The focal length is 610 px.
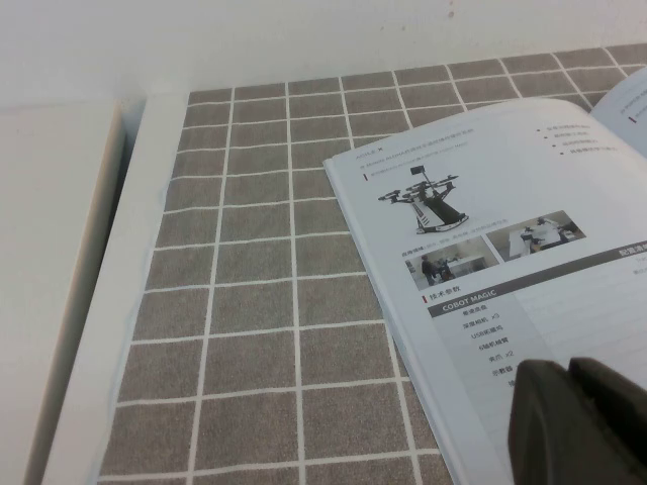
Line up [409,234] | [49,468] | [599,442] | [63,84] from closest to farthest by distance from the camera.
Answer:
[599,442] < [49,468] < [409,234] < [63,84]

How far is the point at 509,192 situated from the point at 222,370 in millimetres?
216

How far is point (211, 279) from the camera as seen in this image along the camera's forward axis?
1.170 feet

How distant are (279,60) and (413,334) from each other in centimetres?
32.1

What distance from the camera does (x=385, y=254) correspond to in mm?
362

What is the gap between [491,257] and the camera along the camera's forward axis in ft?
1.154

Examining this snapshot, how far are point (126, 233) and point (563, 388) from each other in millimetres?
342

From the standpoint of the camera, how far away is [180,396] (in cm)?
29.4

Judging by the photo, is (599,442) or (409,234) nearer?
(599,442)

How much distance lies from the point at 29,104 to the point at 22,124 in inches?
1.11

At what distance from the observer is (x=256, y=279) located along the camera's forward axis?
0.354 meters

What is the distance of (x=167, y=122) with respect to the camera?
506 mm

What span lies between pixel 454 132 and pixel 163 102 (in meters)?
0.252

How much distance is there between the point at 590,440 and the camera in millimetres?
82

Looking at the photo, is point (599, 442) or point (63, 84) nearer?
point (599, 442)

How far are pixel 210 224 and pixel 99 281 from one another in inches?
3.02

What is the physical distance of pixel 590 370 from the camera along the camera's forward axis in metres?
0.104

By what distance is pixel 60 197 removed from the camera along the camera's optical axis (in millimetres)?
430

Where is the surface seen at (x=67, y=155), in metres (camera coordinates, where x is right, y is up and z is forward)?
(-0.196, 0.074, 0.475)

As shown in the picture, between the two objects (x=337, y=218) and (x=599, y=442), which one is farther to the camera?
(x=337, y=218)

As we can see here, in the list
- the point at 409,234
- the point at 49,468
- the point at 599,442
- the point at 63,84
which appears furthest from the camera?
the point at 63,84

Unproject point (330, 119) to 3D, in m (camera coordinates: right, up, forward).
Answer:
(0.007, 0.106, 0.492)

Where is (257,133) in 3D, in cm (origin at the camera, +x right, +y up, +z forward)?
(-5.1, 9.3, 48.3)
